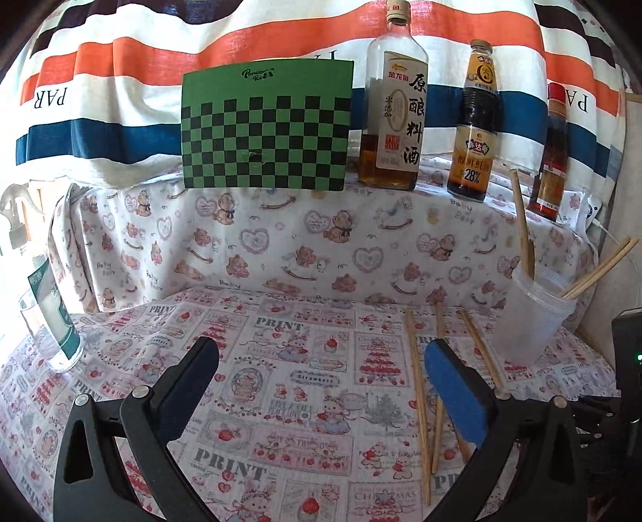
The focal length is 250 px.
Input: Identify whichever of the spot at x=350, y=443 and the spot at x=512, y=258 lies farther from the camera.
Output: the spot at x=512, y=258
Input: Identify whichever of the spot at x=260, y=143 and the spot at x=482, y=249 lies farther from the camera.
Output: the spot at x=482, y=249
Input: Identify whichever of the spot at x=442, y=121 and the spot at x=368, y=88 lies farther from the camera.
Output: the spot at x=442, y=121
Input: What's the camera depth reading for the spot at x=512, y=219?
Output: 0.247 m
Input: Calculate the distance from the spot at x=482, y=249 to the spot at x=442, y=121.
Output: 0.183 m
